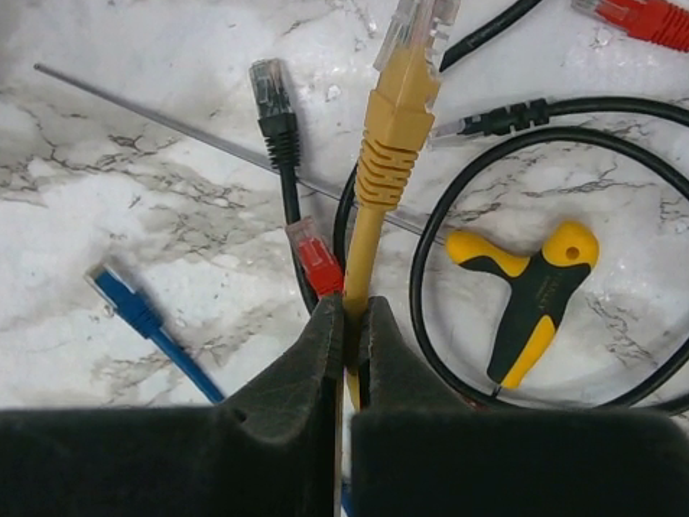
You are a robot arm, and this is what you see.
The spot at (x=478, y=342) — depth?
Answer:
About 24.8 cm
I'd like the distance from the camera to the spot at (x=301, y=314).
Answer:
About 27.0 cm
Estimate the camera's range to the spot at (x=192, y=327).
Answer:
About 29.3 cm
